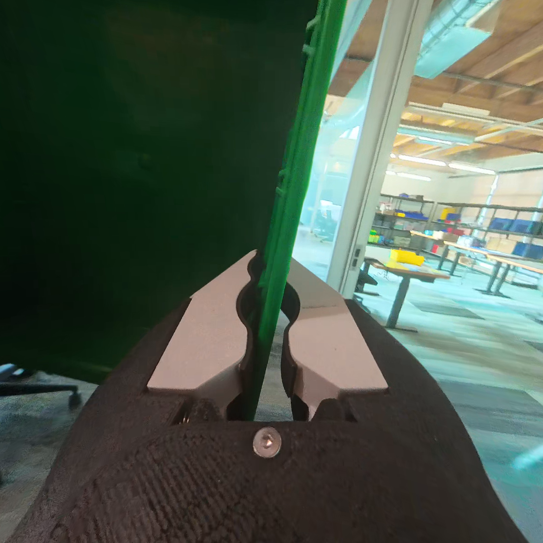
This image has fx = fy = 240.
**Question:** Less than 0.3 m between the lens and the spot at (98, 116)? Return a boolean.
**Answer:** true

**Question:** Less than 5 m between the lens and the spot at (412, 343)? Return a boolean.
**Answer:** true

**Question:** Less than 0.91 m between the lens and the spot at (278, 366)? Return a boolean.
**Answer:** false

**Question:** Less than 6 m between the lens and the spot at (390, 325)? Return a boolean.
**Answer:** true

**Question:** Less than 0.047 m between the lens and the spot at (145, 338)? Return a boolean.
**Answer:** false

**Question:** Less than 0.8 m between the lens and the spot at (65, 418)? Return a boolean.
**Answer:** false

